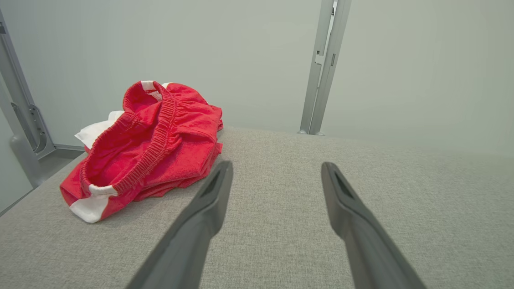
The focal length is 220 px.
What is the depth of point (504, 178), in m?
0.395
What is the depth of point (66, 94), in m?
0.757
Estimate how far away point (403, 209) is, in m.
0.287
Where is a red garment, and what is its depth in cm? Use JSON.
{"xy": [153, 154], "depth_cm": 23.8}
